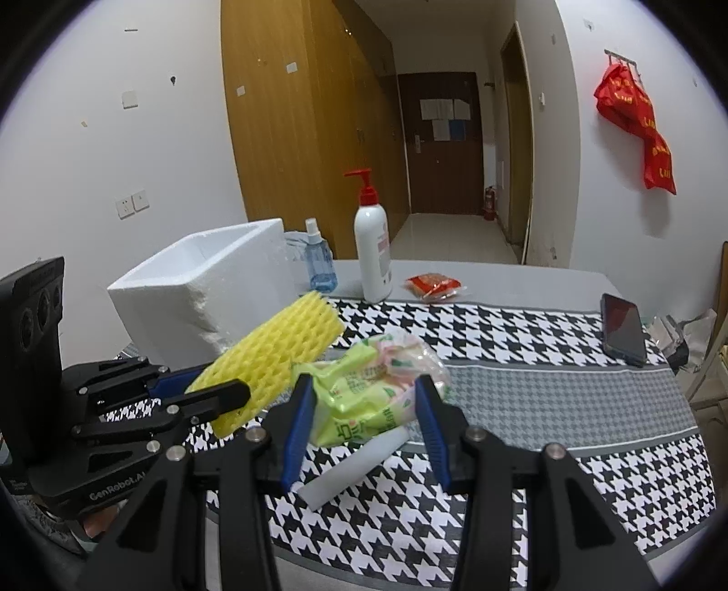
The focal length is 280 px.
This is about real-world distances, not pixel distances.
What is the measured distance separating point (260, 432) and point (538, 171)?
6.723 feet

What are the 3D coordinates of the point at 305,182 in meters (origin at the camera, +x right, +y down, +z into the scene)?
(-0.329, -0.698, 1.400)

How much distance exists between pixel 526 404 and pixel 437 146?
3786 mm

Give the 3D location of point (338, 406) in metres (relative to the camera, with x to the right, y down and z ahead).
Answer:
(-0.011, 0.042, 0.114)

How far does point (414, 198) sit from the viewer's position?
3.674 meters

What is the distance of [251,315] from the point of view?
27.2 centimetres

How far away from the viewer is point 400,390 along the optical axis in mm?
118

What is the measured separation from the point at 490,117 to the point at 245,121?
3.055 m

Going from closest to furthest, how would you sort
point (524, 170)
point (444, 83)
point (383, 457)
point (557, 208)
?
point (383, 457) → point (557, 208) → point (524, 170) → point (444, 83)

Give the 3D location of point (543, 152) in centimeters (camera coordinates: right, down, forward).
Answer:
(111.0, -97.2, 125.9)

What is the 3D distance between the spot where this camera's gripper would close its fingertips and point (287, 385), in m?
0.062

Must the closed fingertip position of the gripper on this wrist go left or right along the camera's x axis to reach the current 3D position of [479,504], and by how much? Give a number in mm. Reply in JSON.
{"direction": "right", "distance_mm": 26}

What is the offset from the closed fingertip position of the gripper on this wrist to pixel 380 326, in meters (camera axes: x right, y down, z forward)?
(0.020, -0.013, 0.254)

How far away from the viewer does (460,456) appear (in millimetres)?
71

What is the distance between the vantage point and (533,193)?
1.614m

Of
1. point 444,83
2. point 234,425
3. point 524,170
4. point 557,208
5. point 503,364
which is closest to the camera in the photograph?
point 234,425

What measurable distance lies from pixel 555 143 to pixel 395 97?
8.176 ft

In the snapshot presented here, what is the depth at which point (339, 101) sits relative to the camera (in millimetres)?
1390

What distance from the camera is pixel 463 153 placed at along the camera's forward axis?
3110 millimetres

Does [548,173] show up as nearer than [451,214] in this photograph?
Yes

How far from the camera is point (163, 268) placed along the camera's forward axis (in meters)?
0.304

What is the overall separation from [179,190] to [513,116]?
2712mm

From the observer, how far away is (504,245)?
2.517 m

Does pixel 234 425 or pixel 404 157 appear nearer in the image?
pixel 234 425

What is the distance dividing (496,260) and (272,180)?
191.0cm

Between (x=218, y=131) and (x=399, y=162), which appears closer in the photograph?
(x=218, y=131)

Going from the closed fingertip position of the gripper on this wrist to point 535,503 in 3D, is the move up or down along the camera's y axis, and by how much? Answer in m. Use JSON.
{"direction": "down", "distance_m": 0.019}
